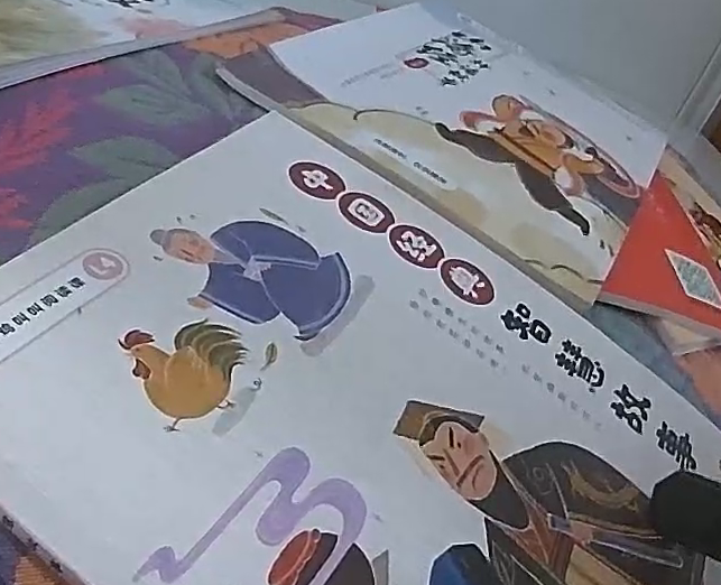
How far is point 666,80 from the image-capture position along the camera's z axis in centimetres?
59.6

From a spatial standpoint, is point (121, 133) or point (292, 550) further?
point (121, 133)

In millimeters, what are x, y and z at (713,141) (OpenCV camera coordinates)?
(366, -158, 628)

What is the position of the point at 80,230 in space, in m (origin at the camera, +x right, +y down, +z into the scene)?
(-0.071, -0.017, 0.167)

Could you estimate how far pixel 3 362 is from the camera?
12.9 centimetres

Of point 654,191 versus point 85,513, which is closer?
point 85,513

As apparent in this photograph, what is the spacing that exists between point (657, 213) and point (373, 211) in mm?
169

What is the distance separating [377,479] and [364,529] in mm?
14

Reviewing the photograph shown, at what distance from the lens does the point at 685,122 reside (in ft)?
2.083

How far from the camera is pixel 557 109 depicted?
0.346 m

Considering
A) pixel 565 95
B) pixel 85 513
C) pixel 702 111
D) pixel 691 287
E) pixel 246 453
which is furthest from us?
pixel 702 111

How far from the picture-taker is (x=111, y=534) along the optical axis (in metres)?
0.112

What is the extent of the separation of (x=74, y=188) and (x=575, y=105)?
0.921 ft

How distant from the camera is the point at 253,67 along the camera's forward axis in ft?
0.874

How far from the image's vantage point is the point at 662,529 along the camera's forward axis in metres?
0.163

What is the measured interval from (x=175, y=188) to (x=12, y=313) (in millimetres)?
69

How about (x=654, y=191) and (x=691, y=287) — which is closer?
(x=691, y=287)

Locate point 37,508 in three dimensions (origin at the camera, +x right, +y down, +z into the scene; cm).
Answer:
(-5.7, 3.8, 10.9)

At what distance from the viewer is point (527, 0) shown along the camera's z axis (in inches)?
19.78

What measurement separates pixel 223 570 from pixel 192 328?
0.199ft

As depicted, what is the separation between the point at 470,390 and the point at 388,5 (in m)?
0.380

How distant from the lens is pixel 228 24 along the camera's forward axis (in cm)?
30.3

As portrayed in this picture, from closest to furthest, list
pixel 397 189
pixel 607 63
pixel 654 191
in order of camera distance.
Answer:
1. pixel 397 189
2. pixel 654 191
3. pixel 607 63
